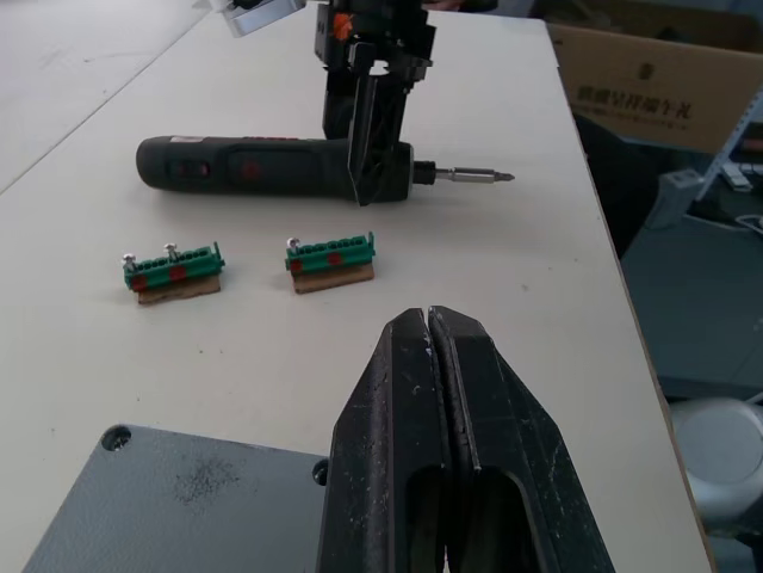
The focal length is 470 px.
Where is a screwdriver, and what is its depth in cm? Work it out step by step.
Position in the image: (255, 166)
Endpoints: (136, 162), (513, 179)
Size in the image = √((513 − 136)² + (179 − 162)²) = 377 px
Physical size ≈ 24.2 cm
Depth = focal length × physical size ÷ size in the image = 470 × 24.2 ÷ 377 = 30.2 cm
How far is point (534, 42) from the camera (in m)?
0.528
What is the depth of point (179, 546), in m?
0.116
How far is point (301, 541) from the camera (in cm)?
11.8
